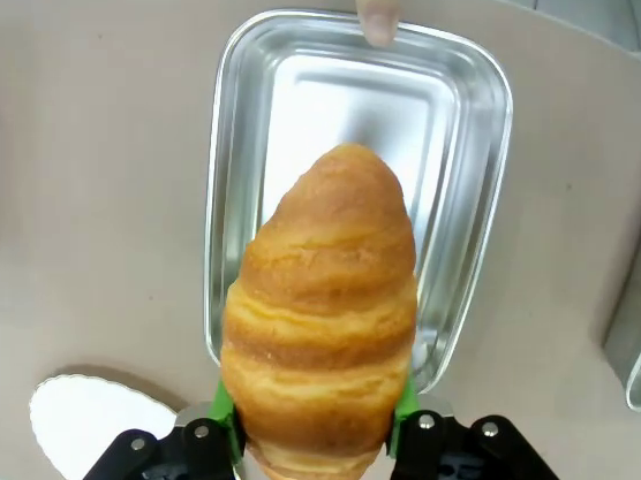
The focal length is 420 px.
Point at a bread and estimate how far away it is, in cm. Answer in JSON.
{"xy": [319, 320], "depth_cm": 10.1}
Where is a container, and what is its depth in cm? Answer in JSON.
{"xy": [225, 206], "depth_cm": 19.7}
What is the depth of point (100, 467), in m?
0.090
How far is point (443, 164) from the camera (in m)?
0.214
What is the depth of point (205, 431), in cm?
10.3
